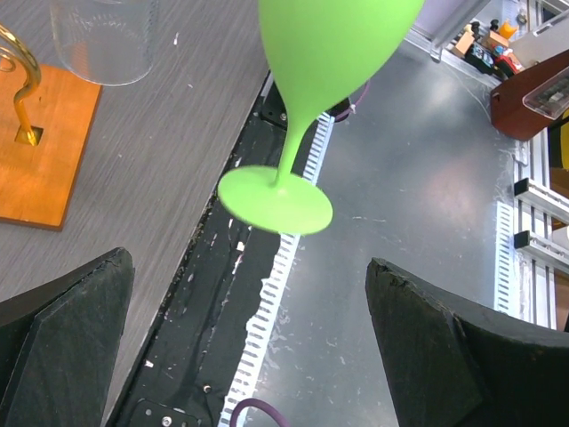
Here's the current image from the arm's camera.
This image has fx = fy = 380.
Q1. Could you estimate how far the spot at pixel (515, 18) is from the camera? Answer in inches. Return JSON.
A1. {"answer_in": 38.6}

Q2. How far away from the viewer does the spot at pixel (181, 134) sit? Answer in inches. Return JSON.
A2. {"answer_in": 20.9}

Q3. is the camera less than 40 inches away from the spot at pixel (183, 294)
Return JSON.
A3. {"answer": true}

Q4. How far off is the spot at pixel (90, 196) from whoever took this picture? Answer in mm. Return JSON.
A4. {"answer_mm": 452}

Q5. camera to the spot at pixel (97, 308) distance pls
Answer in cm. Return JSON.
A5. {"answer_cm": 11.0}

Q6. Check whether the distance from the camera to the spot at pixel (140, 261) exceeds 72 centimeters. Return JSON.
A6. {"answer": false}

